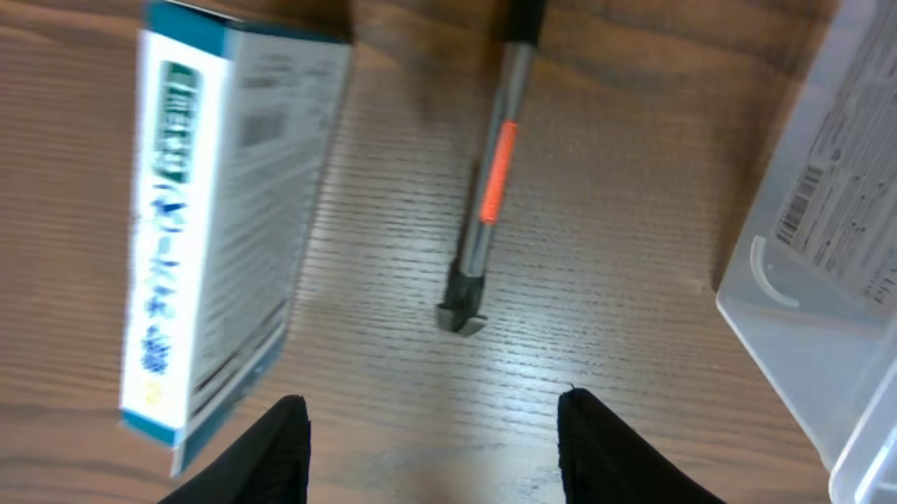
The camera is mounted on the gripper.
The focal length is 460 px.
<question>Tell me how far the end effector's fingertips are from the box at pixel (241, 81).</question>
<answer>9.0 cm.</answer>
